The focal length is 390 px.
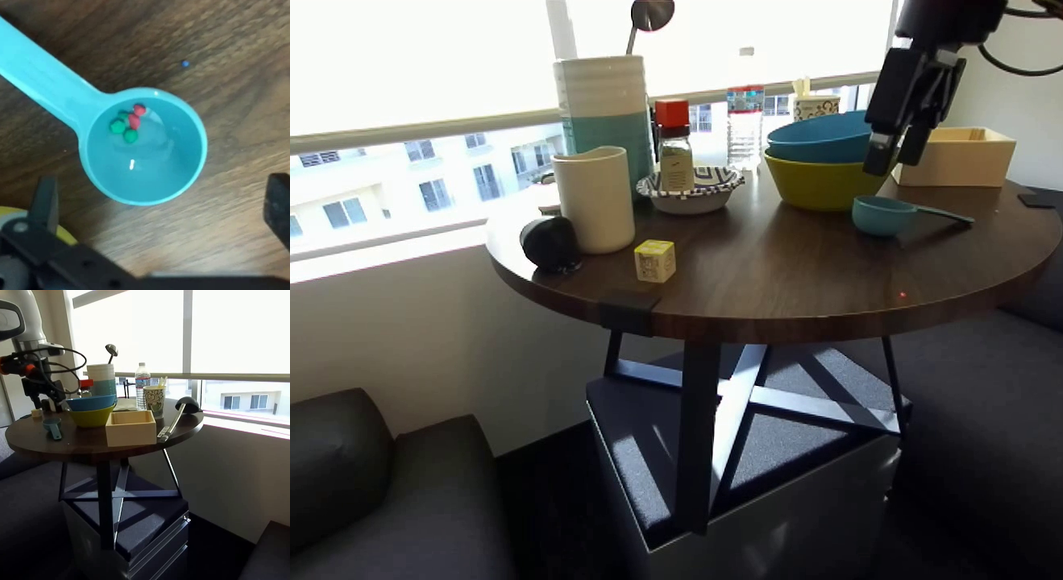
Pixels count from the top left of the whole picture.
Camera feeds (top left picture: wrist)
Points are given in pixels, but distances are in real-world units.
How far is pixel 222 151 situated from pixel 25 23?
0.137m

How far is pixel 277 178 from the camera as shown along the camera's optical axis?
16.1 cm

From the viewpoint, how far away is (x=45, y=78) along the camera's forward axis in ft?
0.576

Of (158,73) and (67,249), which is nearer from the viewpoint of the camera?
(67,249)

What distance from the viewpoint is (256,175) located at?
10.23 inches

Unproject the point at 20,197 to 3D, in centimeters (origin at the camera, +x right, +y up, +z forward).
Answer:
(-7.7, -3.3, 23.2)

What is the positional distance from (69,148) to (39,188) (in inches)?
3.45

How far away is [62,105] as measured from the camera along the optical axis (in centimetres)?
17.9

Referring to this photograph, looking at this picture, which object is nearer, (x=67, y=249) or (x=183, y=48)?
(x=67, y=249)

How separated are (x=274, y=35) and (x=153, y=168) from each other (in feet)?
0.311

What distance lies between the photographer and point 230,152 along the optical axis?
24.7 centimetres

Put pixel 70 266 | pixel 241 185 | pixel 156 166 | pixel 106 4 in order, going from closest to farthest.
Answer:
pixel 70 266 → pixel 106 4 → pixel 156 166 → pixel 241 185

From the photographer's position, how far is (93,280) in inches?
3.33

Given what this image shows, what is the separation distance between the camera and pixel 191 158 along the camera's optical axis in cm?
20.2

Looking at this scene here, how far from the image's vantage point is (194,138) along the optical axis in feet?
0.640

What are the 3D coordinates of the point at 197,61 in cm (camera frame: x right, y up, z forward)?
(2.8, 4.5, 21.3)

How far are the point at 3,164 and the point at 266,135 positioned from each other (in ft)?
0.518
